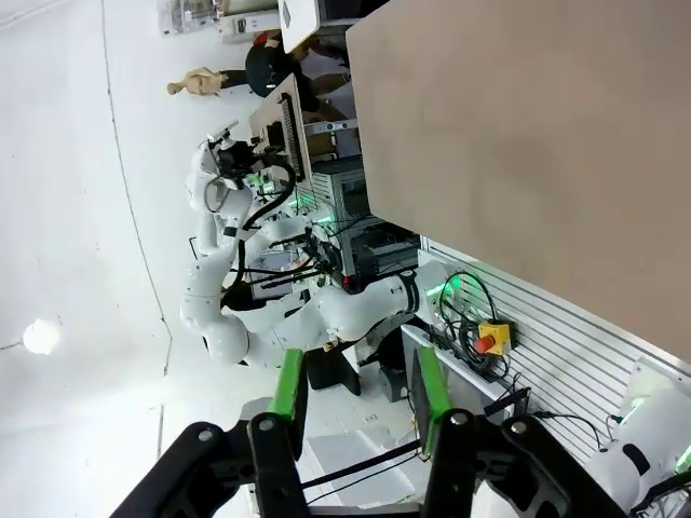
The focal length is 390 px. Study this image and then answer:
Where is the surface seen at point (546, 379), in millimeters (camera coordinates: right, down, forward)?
(476, 272, 827)

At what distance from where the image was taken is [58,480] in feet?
8.036

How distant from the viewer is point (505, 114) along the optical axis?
1.932 feet

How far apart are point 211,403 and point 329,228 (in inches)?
96.00

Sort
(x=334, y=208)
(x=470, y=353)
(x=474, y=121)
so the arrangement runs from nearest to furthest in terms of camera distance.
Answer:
(x=474, y=121), (x=470, y=353), (x=334, y=208)

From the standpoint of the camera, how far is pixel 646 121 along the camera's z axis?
35.2 centimetres

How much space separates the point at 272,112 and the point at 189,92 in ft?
8.054

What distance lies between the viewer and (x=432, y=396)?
4.50 inches

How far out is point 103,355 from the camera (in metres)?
4.249

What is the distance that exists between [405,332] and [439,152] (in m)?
0.780

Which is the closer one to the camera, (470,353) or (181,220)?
(470,353)

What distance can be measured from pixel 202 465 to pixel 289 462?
0.025 meters

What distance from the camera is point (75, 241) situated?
382.4cm

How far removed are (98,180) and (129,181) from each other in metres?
0.379

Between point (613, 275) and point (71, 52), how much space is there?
16.887 feet

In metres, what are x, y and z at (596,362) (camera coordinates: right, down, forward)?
(0.506, 0.196, 0.668)

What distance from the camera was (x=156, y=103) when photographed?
3.837 metres

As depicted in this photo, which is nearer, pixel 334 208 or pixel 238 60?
pixel 334 208

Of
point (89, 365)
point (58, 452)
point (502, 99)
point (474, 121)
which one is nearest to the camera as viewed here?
point (502, 99)

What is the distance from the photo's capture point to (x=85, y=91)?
11.308 ft

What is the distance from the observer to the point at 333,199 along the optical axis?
6.875 feet

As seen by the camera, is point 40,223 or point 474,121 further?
point 40,223

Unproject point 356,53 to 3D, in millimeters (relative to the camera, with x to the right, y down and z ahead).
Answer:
(27, -622, 1036)
